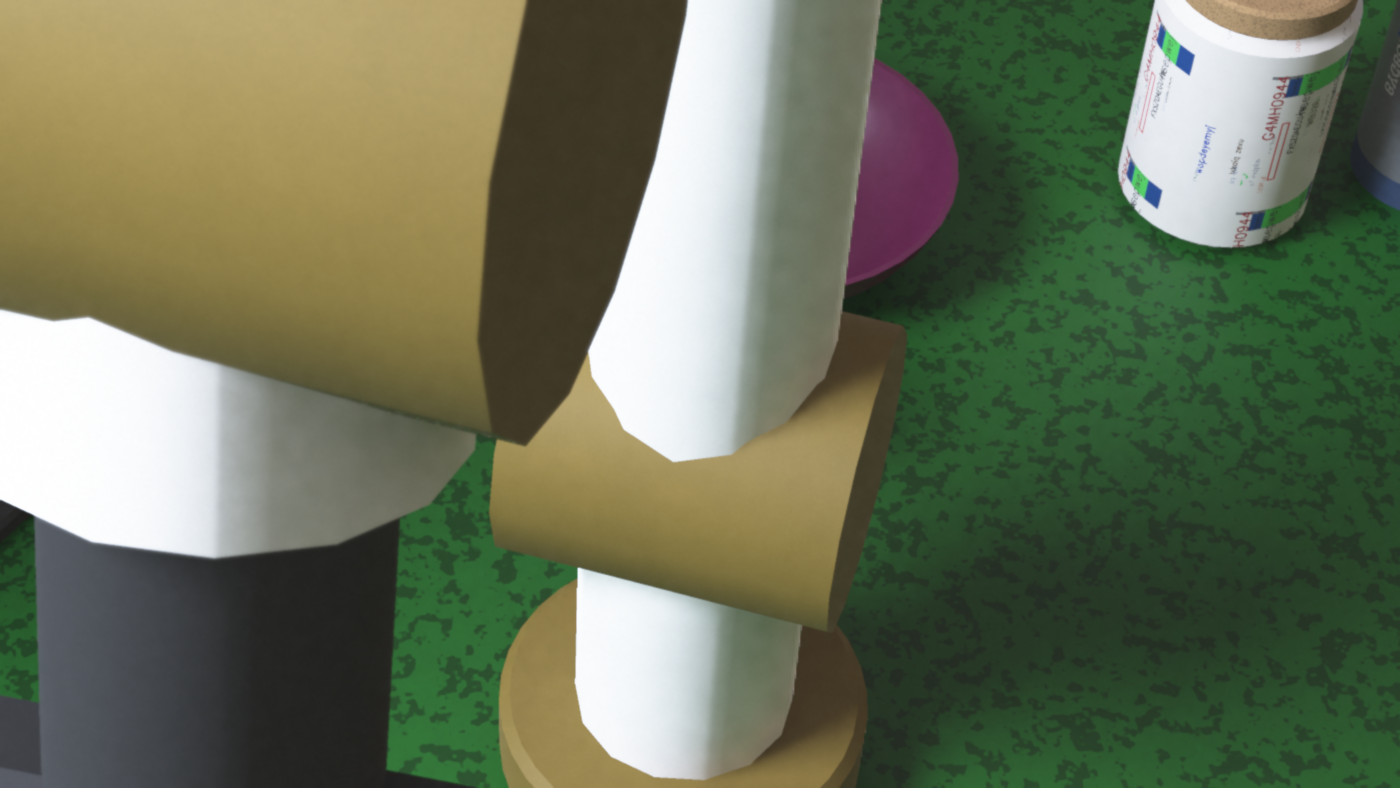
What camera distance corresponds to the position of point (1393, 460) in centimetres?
113.5

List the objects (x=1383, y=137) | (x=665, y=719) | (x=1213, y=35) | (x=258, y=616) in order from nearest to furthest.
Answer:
(x=258, y=616) < (x=665, y=719) < (x=1213, y=35) < (x=1383, y=137)

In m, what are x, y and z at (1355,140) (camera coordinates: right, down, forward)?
(0.313, -0.121, 1.258)

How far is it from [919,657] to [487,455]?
20.3 centimetres

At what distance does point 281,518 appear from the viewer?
0.386 meters

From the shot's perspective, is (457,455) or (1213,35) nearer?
(457,455)

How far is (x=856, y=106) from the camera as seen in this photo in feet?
2.480

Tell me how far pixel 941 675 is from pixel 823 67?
0.381m

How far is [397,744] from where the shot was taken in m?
1.011

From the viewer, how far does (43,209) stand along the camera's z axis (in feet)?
1.144

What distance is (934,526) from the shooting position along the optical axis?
1.098 meters

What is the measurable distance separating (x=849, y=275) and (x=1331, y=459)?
22.5 cm

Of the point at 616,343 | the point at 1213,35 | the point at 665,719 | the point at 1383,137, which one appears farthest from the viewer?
the point at 1383,137

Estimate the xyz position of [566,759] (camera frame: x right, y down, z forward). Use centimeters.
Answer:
(-4.9, 13.4, 96.8)

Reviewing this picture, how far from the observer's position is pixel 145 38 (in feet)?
1.097

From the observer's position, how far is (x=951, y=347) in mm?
1168

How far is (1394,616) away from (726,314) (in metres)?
0.415

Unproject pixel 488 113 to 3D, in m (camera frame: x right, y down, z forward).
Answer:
(-0.026, -0.035, 0.327)

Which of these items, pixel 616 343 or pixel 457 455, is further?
pixel 616 343

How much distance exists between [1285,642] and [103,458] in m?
0.764

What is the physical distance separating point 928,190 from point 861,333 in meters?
0.349

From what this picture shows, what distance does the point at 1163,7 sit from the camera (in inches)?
45.49
